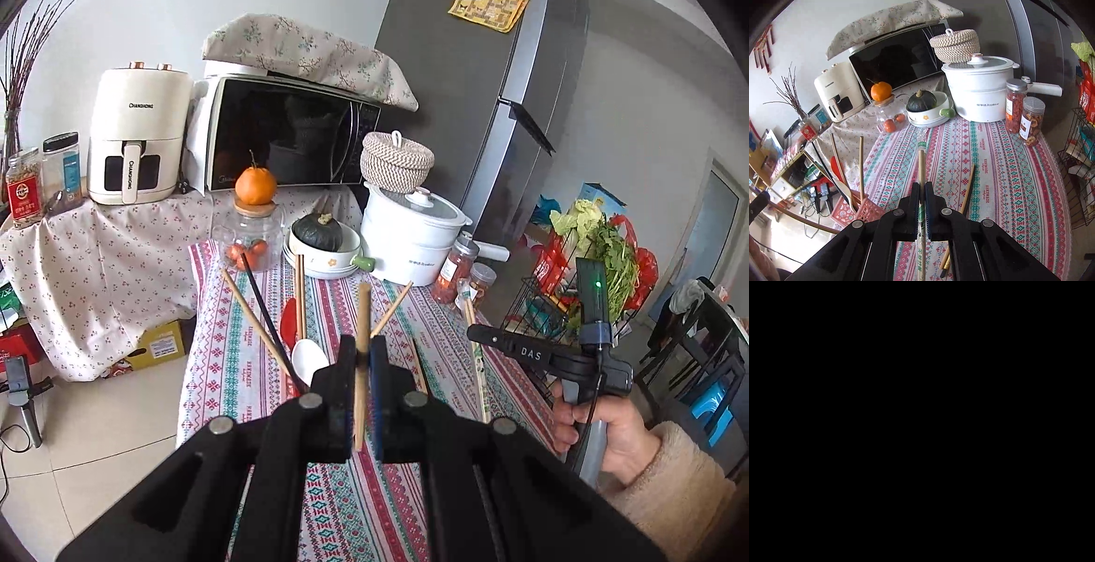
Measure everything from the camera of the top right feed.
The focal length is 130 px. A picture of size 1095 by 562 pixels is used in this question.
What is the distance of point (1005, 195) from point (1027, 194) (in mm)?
50

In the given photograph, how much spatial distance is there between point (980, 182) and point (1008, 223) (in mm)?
109

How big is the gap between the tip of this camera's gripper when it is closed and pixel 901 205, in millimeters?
40

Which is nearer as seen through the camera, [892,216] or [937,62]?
[892,216]

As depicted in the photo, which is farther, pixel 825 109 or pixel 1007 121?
pixel 825 109

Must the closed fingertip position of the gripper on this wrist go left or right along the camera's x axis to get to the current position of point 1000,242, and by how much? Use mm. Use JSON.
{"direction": "right", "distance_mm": 42}

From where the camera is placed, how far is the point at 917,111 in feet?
1.355

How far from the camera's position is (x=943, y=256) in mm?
179

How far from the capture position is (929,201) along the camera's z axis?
0.092m

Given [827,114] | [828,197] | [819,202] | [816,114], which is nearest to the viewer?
[816,114]

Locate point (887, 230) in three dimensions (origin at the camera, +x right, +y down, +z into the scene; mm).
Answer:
(-19, 43, 61)

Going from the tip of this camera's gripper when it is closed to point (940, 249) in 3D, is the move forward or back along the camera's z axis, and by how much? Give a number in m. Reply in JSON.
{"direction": "forward", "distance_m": 0.062}

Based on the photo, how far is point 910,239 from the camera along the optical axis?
6.7 centimetres

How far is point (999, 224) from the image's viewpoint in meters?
0.184

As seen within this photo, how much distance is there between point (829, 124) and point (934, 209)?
0.771 metres

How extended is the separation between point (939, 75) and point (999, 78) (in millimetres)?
393

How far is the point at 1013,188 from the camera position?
0.220 metres

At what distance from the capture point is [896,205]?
28.6cm

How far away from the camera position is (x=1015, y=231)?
162mm

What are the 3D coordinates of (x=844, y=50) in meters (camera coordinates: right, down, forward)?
(-0.294, -0.379, 0.323)

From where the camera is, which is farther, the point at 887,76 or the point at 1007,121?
the point at 887,76

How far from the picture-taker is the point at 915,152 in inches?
15.33

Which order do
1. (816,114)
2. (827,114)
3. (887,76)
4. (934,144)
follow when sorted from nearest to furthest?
1. (934,144)
2. (887,76)
3. (816,114)
4. (827,114)

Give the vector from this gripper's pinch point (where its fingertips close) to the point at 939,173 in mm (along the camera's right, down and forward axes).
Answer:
(37, 13, 184)

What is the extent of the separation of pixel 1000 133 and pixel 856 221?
1.253 feet

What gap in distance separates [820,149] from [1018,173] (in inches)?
34.78

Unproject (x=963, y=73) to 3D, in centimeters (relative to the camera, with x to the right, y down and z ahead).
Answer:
(10.1, -19.4, 27.8)
